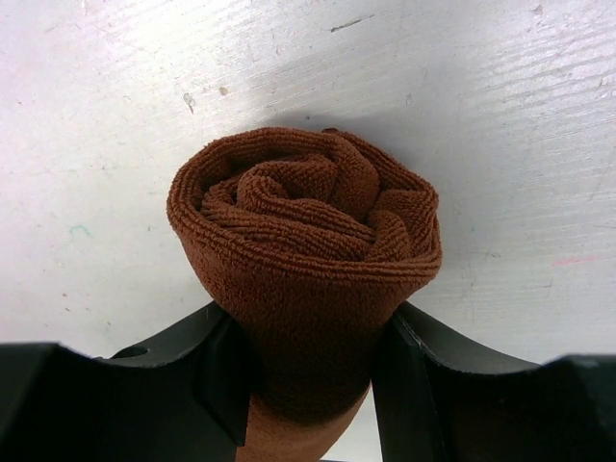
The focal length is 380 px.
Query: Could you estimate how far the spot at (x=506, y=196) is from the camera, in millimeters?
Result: 132 mm.
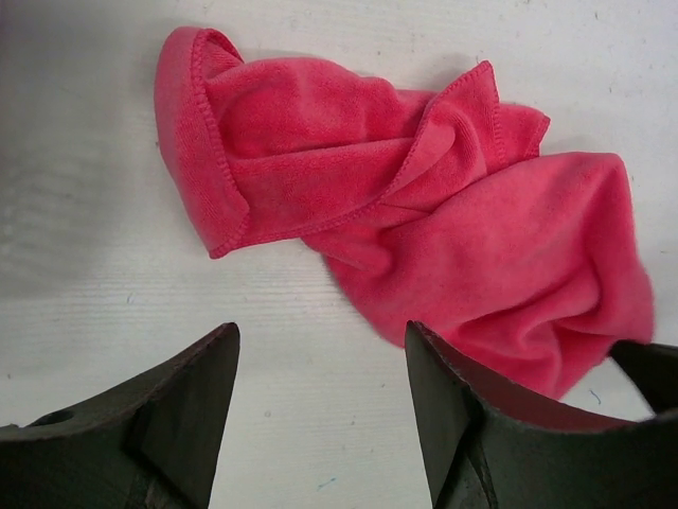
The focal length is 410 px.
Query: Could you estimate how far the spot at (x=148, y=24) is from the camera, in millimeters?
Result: 216 mm.
